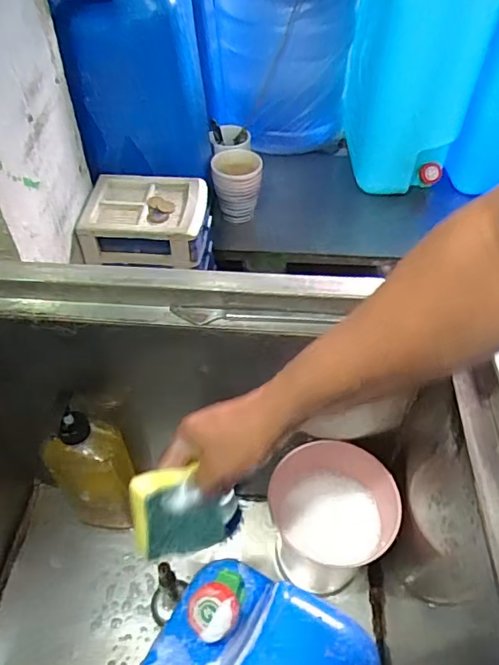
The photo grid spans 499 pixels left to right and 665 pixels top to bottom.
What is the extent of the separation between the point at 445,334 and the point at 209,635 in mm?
287

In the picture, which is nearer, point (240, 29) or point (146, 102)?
point (146, 102)

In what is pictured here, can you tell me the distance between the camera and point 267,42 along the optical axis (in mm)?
959

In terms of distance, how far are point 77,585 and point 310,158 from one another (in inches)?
36.31

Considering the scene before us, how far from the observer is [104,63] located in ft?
2.40

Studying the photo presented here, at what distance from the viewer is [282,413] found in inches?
15.71

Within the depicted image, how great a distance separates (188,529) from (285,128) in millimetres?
877

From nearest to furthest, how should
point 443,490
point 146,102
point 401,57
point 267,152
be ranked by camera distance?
point 443,490 → point 146,102 → point 401,57 → point 267,152

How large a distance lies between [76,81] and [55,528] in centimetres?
64.0

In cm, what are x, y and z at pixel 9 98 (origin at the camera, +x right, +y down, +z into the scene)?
(-23.4, -22.9, 50.5)

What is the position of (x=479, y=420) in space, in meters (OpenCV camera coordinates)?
(0.191, 0.073, 0.431)

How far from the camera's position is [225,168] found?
90.4cm

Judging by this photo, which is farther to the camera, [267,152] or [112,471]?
[267,152]

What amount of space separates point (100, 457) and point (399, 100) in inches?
30.87

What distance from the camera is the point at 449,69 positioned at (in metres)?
0.87

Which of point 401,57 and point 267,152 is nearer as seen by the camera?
point 401,57

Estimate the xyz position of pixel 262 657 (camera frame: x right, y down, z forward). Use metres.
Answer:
(0.009, 0.234, 0.372)

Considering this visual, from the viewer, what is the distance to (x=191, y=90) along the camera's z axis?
0.83m

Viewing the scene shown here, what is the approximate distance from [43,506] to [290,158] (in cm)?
83.0

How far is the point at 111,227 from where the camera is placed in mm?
701

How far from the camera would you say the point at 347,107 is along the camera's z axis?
1.05 m

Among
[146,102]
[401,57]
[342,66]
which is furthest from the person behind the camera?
[342,66]

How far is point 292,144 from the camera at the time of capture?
3.629 feet
